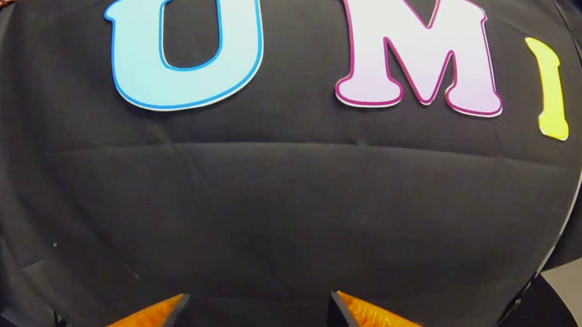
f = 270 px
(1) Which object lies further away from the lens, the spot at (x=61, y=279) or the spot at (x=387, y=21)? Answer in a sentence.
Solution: Seen from the camera, of the spot at (x=61, y=279) and the spot at (x=387, y=21) the further one is the spot at (x=61, y=279).
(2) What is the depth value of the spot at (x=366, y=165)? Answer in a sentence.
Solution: The spot at (x=366, y=165) sits 16.8 inches from the camera.
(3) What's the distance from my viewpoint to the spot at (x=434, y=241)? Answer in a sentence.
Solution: The spot at (x=434, y=241) lies at roughly 17.9 inches from the camera.
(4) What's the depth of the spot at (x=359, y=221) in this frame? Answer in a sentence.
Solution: From the lens, the spot at (x=359, y=221) is about 17.6 inches away.
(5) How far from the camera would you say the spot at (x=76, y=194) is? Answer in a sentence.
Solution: The photo places the spot at (x=76, y=194) at a depth of 17.5 inches.
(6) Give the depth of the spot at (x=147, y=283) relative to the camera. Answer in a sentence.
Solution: The camera depth at the spot at (x=147, y=283) is 19.5 inches.
